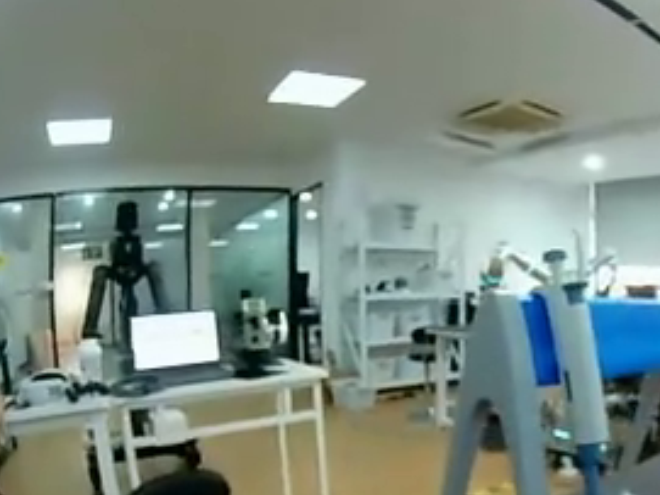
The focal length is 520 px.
Comparing point (498, 464) and point (203, 118), the more distant object is point (203, 118).
A string stretched from point (332, 459) to point (563, 445) would measure 1.4m.
Point (563, 445) lies at roughly 2.6m from the camera.
From the lens, point (556, 230) is about 6.1m away.
From the camera's viewpoint, the farther of point (137, 364) and point (332, 459) is point (332, 459).
The photo places point (37, 493) at a depth of 2.6m.
